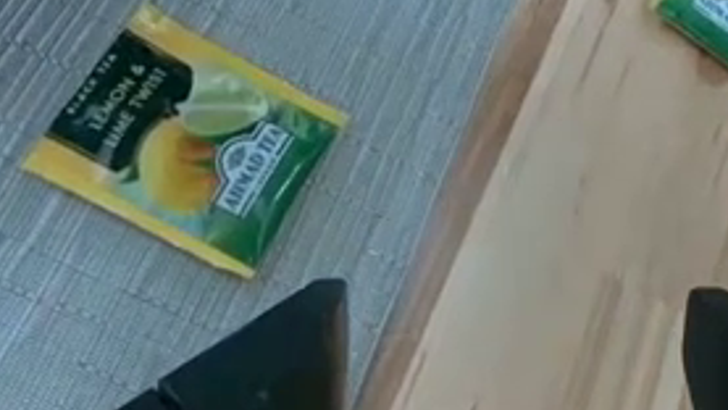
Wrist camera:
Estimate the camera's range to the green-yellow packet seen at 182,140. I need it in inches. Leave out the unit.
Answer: 10.8
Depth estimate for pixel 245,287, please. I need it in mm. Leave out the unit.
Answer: 265
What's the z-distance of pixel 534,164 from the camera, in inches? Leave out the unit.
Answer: 11.6
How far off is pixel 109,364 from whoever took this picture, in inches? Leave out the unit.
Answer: 9.9
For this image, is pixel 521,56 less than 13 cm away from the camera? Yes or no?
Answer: No
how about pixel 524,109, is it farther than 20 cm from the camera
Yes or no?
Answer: Yes
